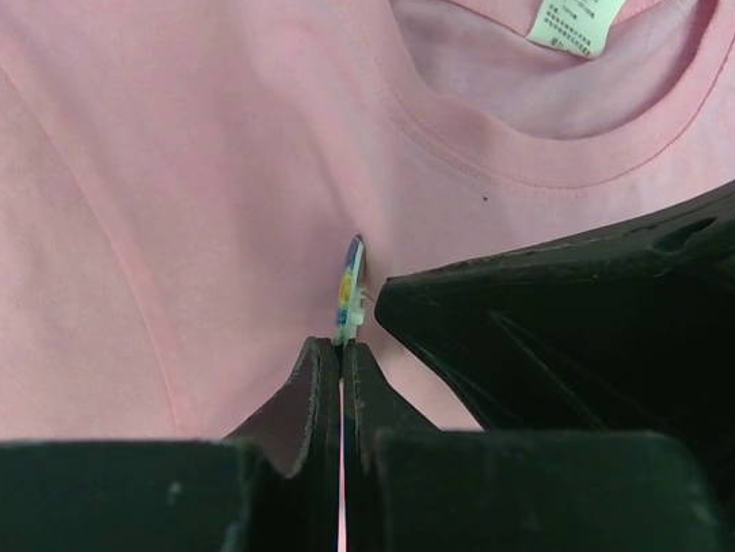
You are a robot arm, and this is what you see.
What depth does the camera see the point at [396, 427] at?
approx. 0.085 metres
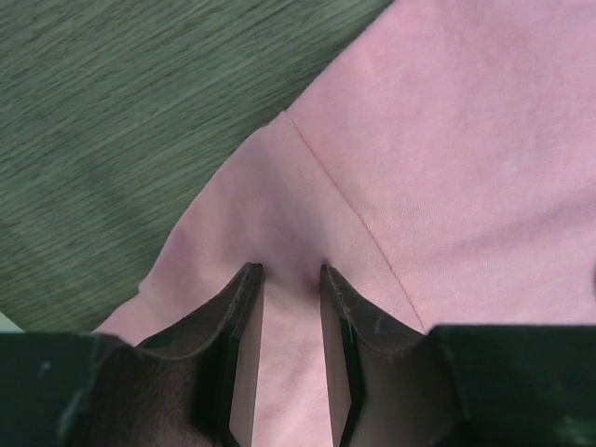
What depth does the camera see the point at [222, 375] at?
approx. 0.065 metres
